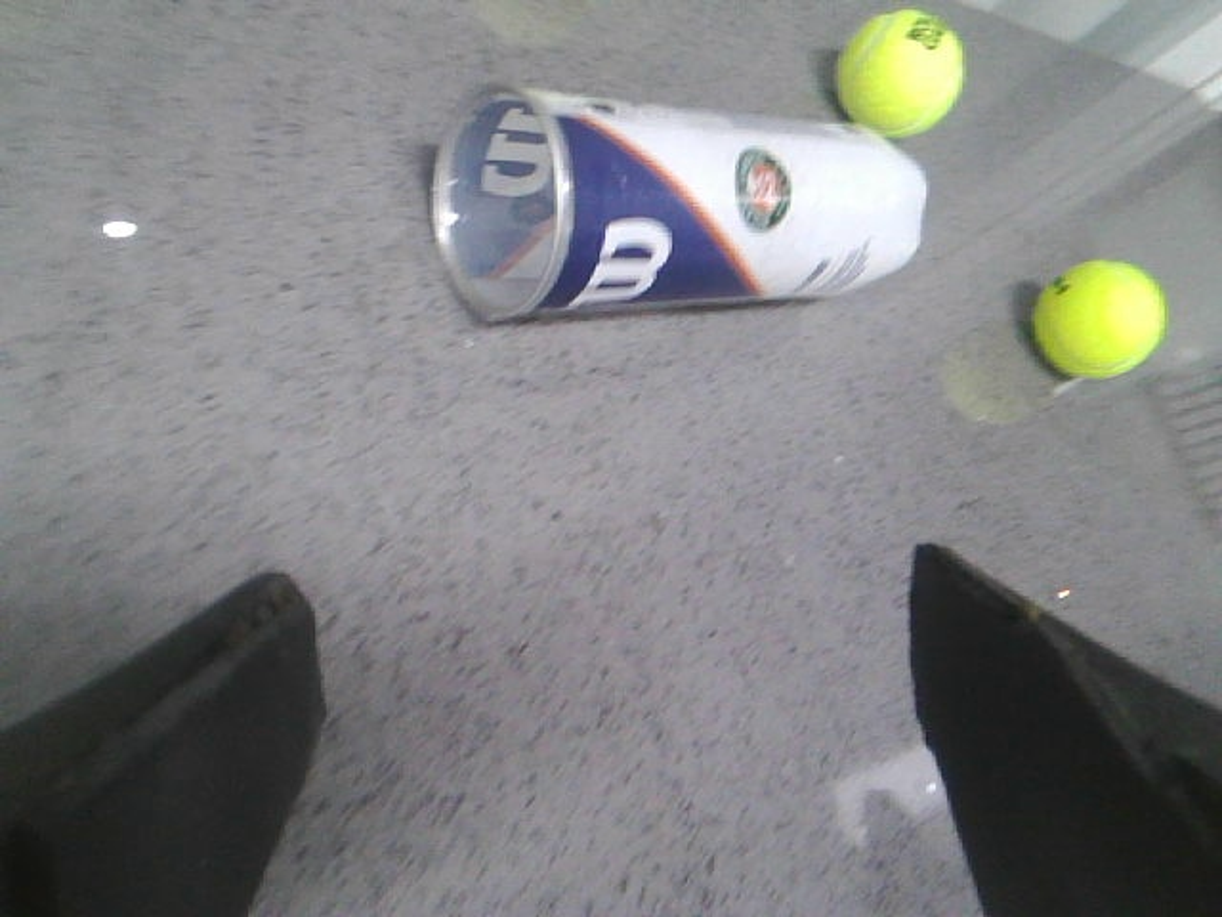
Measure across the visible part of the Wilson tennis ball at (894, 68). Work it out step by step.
True size ≈ 6.5 cm
Edge pixels: (848, 45), (956, 99)
Size in the image = √((956 - 848)² + (99 - 45)²) = 121 px
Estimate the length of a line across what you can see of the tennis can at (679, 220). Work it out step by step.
True size ≈ 6.7 cm
Edge pixels: (679, 109), (679, 304)
Size in the image = 304 - 109 = 195 px
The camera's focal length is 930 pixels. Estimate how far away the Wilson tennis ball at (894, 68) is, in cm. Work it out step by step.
Distance = focal length · true size / size in the image = 930 · 6.5 / 121 = 50.0 cm
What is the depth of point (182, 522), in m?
0.250
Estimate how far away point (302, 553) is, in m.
0.264
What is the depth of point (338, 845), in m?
0.238
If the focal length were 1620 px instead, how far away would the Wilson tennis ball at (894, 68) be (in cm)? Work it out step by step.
Distance = focal length · true size / size in the image = 1620 · 6.5 / 121 = 87.0 cm
